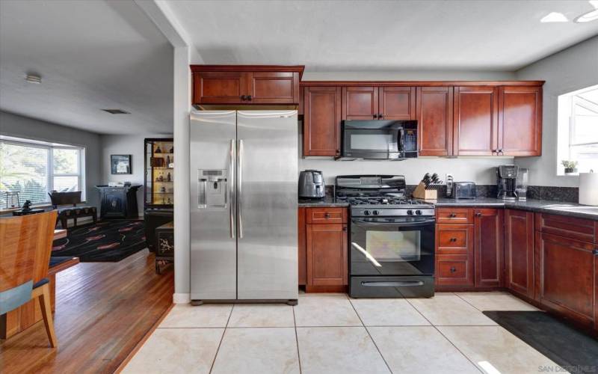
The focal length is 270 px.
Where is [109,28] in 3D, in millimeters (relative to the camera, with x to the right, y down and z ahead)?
(-1685, -1406, 2432)

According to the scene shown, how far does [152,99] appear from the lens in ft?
15.0

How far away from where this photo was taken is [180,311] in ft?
8.04

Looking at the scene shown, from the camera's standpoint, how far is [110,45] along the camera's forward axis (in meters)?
2.73

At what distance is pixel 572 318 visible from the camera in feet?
6.99

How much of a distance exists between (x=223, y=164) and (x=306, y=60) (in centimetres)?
152

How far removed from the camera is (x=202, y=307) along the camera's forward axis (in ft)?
8.26

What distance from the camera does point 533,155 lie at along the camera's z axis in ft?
9.96

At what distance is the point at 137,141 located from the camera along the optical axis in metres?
7.91

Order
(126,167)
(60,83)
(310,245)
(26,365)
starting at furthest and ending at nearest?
(126,167) > (60,83) > (310,245) > (26,365)

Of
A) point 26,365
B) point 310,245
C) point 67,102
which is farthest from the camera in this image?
point 67,102

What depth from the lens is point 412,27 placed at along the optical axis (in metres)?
2.38

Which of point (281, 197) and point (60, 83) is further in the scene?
point (60, 83)

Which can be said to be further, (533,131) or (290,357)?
(533,131)

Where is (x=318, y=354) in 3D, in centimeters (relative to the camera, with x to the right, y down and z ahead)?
(13, 114, 186)

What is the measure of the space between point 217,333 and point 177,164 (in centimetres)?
152

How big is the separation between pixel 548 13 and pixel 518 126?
47.2 inches

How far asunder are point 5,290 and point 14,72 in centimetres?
321

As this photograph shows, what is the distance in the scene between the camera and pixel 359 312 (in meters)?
2.41

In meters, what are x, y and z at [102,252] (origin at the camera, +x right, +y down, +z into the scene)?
(-3.10, 1.03, 4.30)

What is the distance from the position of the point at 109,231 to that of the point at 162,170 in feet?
6.28

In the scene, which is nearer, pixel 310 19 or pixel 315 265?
pixel 310 19

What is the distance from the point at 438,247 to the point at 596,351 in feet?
3.93
